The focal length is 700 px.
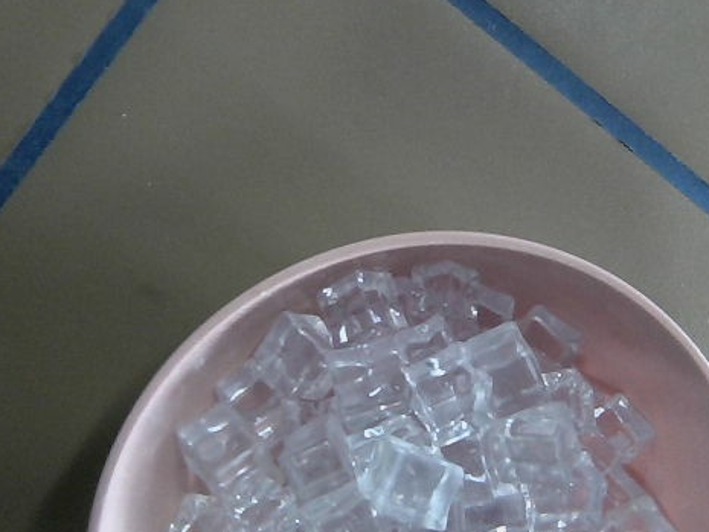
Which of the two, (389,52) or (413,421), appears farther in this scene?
(389,52)

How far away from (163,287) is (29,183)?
6.5 centimetres

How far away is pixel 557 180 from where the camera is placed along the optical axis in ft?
0.973

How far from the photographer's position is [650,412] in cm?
24.9

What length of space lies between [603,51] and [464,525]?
0.655 ft

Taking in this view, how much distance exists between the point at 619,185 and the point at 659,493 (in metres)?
0.127

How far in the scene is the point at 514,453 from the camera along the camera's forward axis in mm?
232

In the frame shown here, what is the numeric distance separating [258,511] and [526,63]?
20.6 cm

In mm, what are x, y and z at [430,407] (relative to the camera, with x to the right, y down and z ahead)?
(25, 46, 227)

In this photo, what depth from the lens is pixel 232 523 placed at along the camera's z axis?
25.1cm

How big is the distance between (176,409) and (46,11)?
0.544 feet

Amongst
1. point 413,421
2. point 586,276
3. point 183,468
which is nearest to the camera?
point 586,276

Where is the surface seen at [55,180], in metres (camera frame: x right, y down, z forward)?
(-0.118, -0.034, 0.288)

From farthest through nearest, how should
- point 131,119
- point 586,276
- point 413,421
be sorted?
point 131,119 → point 413,421 → point 586,276

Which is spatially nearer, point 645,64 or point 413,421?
point 413,421

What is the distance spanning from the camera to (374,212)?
0.294 metres

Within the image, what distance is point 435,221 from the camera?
0.970 feet

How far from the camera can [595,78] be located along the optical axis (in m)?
0.294

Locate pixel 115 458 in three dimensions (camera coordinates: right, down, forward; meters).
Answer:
(-0.065, 0.053, 0.197)

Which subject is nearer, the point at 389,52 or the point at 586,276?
the point at 586,276

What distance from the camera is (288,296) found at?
22.4 cm

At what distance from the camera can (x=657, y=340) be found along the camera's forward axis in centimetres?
21.3

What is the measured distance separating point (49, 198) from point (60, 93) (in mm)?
41
